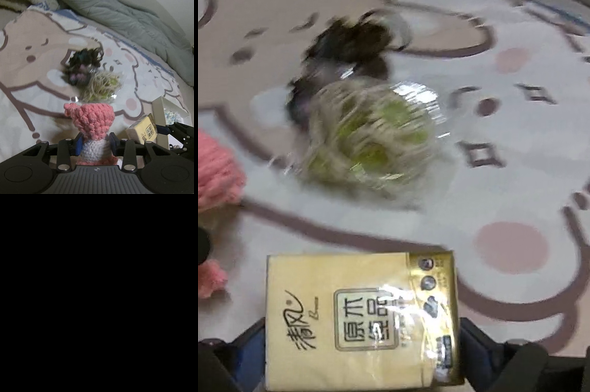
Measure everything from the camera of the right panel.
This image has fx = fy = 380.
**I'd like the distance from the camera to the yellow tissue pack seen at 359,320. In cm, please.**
12.0 centimetres.

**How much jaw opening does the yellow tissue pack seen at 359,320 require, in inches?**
2.5 inches.

